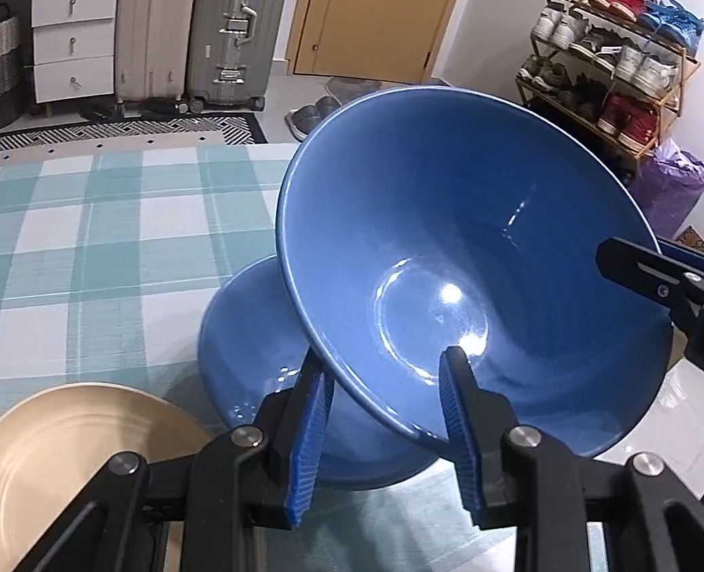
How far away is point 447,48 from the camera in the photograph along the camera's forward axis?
2.763 meters

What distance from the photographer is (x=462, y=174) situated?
211 mm

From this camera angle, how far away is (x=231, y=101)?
191.8 centimetres

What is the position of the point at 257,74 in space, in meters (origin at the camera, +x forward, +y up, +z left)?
(1.860, 1.048, 0.496)

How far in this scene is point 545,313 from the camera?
0.196 metres

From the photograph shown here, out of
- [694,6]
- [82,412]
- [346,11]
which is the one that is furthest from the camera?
[346,11]

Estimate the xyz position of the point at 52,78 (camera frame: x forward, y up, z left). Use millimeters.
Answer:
(1429, 944, 1490)

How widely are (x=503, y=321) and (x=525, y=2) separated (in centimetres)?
284.9

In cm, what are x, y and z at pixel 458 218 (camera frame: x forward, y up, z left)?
(21.8, 3.6, -5.8)

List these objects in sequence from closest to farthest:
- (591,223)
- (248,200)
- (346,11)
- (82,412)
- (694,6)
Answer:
(591,223) < (82,412) < (248,200) < (694,6) < (346,11)

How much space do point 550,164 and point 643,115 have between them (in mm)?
1743

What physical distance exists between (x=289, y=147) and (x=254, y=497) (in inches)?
28.63

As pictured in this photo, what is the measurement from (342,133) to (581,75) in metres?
2.122

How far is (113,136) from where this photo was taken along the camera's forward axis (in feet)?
5.218

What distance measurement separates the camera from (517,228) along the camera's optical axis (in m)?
0.213

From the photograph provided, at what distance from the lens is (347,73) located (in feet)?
8.761

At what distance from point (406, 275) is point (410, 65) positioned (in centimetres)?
307.1

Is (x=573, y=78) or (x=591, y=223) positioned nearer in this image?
(x=591, y=223)

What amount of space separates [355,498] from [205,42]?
1.988m

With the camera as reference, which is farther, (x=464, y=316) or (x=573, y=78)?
(x=573, y=78)

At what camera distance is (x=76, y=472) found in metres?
0.278

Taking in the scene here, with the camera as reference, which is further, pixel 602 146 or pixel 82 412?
pixel 602 146

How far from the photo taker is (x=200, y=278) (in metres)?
0.480
